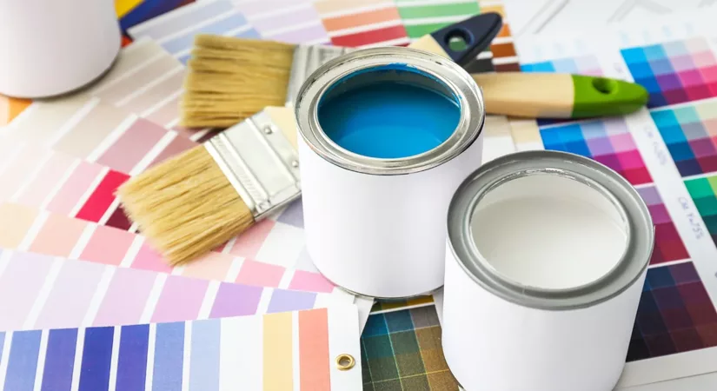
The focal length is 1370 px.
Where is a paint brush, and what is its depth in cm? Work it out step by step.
Location: (287, 67)
Edge pixels: (185, 90), (501, 25)
Size in the image = sqrt((501 - 185)^2 + (90 - 25)^2) = 323 px
Real size ≈ 18.5 cm
Depth = focal length * real size / size in the image = 1370 * 18.5 / 323 = 78.5 cm
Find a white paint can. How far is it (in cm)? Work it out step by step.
Location: (377, 181)
Edge pixels: (370, 295), (396, 47)
Size in the image = sqrt((396 - 370)^2 + (295 - 47)^2) = 249 px
Real size ≈ 12.3 cm
Depth = focal length * real size / size in the image = 1370 * 12.3 / 249 = 67.7 cm
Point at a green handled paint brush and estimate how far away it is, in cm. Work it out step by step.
Location: (559, 95)
Edge pixels: (482, 89), (647, 98)
Size in the image = sqrt((647 - 482)^2 + (98 - 89)^2) = 165 px
Real size ≈ 9.4 cm
Depth = focal length * real size / size in the image = 1370 * 9.4 / 165 = 78.0 cm
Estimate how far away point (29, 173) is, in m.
0.771
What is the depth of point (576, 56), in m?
0.825
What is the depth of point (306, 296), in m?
0.719
